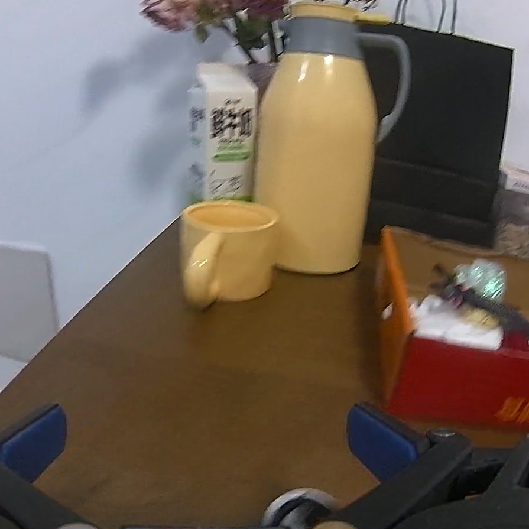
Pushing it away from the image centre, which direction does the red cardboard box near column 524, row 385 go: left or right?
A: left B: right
B
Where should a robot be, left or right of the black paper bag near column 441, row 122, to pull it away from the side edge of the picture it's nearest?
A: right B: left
B
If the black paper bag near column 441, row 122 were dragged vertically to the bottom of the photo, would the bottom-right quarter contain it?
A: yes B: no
A
